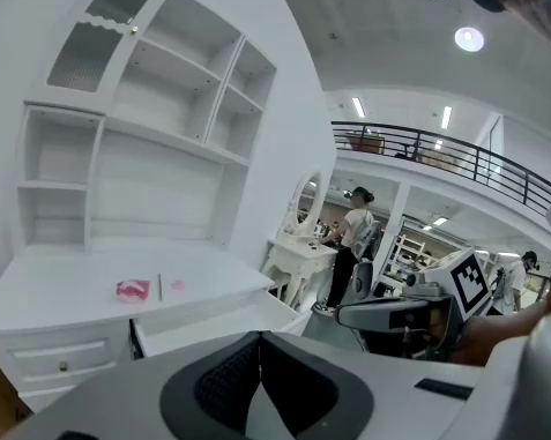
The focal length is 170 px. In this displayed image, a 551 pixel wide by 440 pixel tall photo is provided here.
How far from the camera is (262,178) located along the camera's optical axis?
140.1 cm

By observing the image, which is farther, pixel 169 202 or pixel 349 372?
pixel 169 202

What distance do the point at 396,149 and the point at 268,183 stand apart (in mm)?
4124

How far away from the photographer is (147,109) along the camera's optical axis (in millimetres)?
659

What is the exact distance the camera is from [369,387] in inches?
1.54

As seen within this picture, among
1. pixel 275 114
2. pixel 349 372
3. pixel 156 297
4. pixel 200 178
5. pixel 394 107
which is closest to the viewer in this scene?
pixel 349 372

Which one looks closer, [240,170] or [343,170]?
[240,170]

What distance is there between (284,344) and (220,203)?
3.506ft

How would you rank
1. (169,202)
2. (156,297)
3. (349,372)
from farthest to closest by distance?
(169,202) → (156,297) → (349,372)

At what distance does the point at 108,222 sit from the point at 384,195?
555.1 cm

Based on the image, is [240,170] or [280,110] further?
[280,110]

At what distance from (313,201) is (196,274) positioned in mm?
1917

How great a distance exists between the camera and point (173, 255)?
0.702 m

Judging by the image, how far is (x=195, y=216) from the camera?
3.363ft

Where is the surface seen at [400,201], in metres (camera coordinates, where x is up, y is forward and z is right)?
(0.458, 3.402, 2.658)

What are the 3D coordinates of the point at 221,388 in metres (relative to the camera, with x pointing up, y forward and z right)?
(-0.072, 0.052, -0.022)

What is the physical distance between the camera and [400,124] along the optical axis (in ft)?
13.163

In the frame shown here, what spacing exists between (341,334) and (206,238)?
187.4cm

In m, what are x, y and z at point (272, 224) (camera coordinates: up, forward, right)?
(-0.044, 1.698, -0.033)

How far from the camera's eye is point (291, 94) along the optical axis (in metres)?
1.373

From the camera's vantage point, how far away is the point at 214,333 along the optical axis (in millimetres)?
501

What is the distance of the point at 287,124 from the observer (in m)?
1.438

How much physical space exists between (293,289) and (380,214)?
4.563 m
